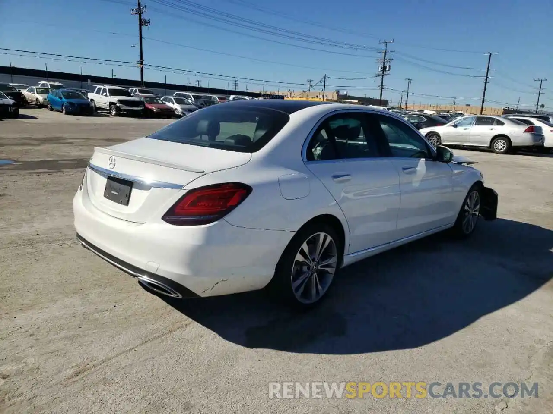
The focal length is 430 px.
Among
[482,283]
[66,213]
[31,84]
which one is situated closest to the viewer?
[482,283]

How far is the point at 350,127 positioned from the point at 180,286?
213cm

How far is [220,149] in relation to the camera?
125 inches

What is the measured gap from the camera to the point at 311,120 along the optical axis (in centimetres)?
351

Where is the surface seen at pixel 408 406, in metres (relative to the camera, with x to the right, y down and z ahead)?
(0.75, 1.14, 2.47)

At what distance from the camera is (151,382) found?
8.23ft

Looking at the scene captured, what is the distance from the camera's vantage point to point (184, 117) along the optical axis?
4.17 metres

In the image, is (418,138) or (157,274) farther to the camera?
(418,138)

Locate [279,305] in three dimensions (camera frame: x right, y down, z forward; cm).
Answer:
(2, 76, 333)

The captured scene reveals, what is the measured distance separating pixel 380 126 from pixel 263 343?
241cm

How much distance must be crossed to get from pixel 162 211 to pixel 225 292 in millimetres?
675

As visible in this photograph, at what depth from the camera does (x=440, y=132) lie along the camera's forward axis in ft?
62.8

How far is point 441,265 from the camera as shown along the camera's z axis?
15.3ft

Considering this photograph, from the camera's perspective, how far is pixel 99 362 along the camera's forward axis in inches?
105

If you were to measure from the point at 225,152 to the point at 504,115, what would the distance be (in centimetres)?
1962

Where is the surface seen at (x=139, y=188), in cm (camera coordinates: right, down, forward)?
(-91, -12, 286)

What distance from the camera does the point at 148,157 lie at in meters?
3.03

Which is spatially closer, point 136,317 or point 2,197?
point 136,317

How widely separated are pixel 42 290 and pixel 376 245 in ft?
9.39

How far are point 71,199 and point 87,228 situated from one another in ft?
11.7

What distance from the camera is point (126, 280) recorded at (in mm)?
3775

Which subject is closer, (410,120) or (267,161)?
(267,161)

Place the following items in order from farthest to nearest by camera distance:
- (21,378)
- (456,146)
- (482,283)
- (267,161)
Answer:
1. (456,146)
2. (482,283)
3. (267,161)
4. (21,378)
